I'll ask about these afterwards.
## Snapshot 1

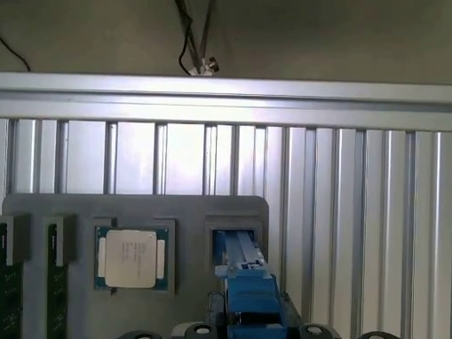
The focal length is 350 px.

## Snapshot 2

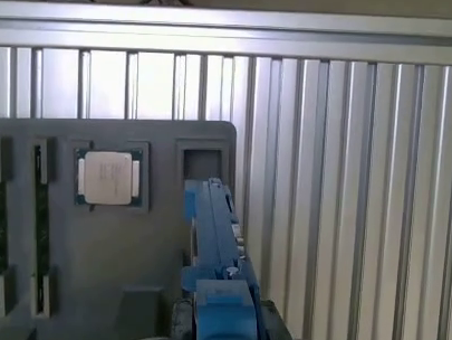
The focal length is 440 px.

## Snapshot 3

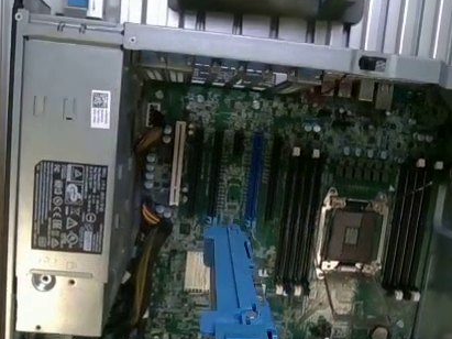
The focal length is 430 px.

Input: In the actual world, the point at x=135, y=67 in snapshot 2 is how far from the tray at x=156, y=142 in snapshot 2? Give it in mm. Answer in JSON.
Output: {"estimate_mm": 65}
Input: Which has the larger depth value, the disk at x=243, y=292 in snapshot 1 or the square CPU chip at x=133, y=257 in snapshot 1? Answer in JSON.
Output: {"estimate": "square CPU chip"}
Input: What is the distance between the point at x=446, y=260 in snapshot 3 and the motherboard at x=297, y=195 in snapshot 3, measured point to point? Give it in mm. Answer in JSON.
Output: {"estimate_mm": 175}
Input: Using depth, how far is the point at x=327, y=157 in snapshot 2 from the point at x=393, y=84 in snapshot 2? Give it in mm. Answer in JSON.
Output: {"estimate_mm": 82}
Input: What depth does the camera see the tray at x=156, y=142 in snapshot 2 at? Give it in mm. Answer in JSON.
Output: {"estimate_mm": 353}
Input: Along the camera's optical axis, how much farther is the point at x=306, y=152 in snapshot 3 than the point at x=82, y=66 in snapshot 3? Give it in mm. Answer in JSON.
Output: {"estimate_mm": 176}
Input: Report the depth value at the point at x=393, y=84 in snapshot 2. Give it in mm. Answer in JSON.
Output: {"estimate_mm": 377}
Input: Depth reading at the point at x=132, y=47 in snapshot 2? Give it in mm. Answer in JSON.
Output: {"estimate_mm": 351}
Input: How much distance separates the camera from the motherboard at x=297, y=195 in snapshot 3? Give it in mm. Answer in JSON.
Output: {"estimate_mm": 474}
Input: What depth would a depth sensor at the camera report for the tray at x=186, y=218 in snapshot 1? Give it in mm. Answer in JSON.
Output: {"estimate_mm": 265}
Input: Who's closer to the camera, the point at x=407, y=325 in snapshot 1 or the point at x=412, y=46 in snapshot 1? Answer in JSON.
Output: {"estimate": "point at x=407, y=325 in snapshot 1"}
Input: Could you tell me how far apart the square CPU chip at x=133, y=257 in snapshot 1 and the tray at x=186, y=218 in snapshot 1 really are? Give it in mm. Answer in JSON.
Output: {"estimate_mm": 48}
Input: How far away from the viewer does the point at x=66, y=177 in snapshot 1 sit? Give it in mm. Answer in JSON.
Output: {"estimate_mm": 278}
